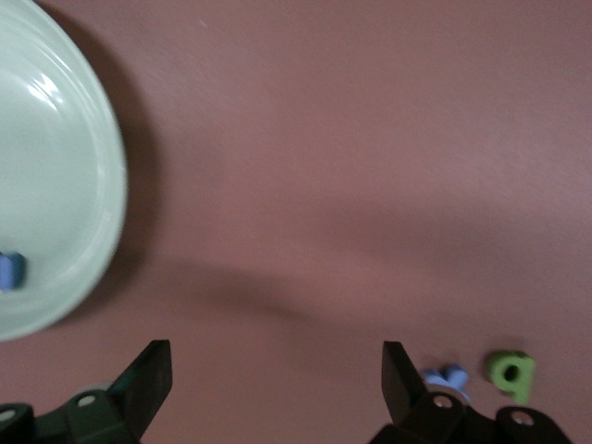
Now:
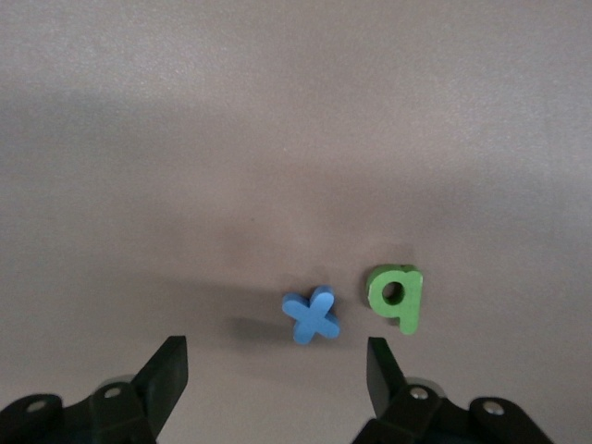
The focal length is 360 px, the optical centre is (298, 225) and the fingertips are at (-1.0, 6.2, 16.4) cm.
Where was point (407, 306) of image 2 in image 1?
[521, 384]
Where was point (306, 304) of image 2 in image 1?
[444, 378]
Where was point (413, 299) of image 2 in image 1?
[527, 379]
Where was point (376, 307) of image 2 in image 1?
[497, 382]
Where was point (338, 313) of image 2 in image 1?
[465, 384]
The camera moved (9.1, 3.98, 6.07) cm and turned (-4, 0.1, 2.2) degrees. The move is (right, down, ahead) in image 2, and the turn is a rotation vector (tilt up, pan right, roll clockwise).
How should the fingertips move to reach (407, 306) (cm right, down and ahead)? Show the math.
In image 1: (521, 384)
Lens distortion: small
Without the rotation = (521, 384) rotated by (4, -0.1, -2.2) degrees = (519, 346)
Parallax in x = 519 − 407 = 112 px
Pixels from centre = 519 − 298 = 221 px
Depth = (focal length × move right − pixels from centre × move ahead) / parallax = (360 × 9.1 − 221 × 6.07) / 112 = (3276 − 1341.47) / 112 = 1934.53 / 112 = 17.3 cm
Right of the camera = (x − centre x) × depth / focal length = (407 − 298) × 17.3 / 360 = 5.2 cm
Down from the camera = (y − centre y) × depth / focal length = (306 − 225) × 17.3 / 360 = 3.9 cm
From the fingertips = (right, down, depth) − fingertips = (5.2, 3.9, 17.3) − (-1.0, 6.2, 16.4) = (6.2, -2.3, 0.9) cm
Between the fingers? no
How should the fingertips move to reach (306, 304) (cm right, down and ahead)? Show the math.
In image 1: (444, 378)
Lens distortion: small
Without the rotation = (444, 378) rotated by (4, -0.1, -2.2) degrees = (445, 344)
Parallax in x = 445 − 306 = 139 px
Pixels from centre = 445 − 298 = 147 px
Depth = (focal length × move right − pixels from centre × move ahead) / parallax = (360 × 9.1 − 147 × 6.07) / 139 = (3276 − 892.29) / 139 = 2383.71 / 139 = 17.1 cm
Right of the camera = (x − centre x) × depth / focal length = (306 − 298) × 17.1 / 360 = 0.4 cm
Down from the camera = (y − centre y) × depth / focal length = (304 − 225) × 17.1 / 360 = 3.8 cm
From the fingertips = (right, down, depth) − fingertips = (0.4, 3.8, 17.1) − (-1.0, 6.2, 16.4) = (1.4, -2.4, 0.7) cm
Between the fingers? no
